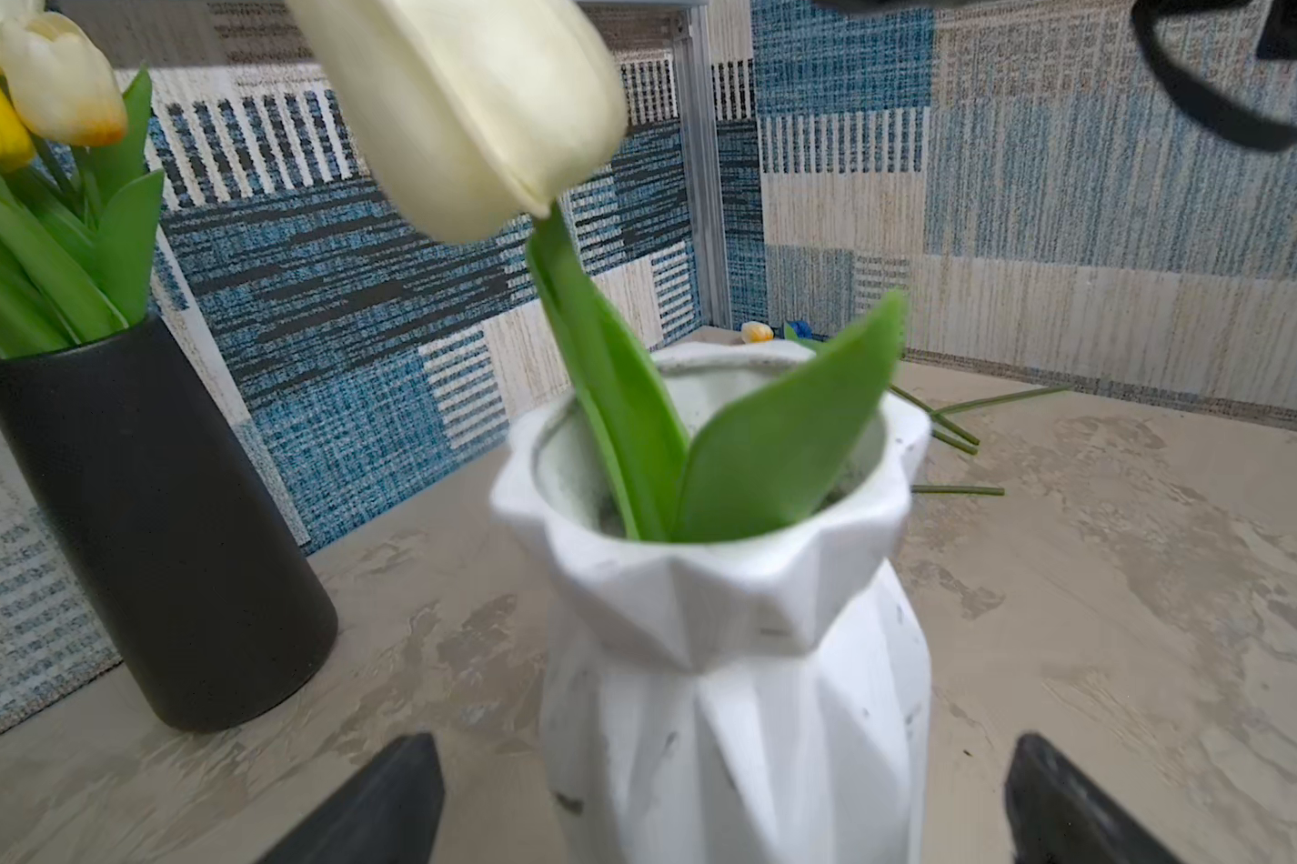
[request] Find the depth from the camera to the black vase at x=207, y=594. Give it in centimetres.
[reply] 33.2 cm
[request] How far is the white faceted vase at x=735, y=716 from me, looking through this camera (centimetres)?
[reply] 8.9 cm
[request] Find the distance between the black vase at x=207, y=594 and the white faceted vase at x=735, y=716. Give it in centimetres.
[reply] 37.2 cm
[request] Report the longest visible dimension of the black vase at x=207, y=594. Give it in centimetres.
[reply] 20.9 cm
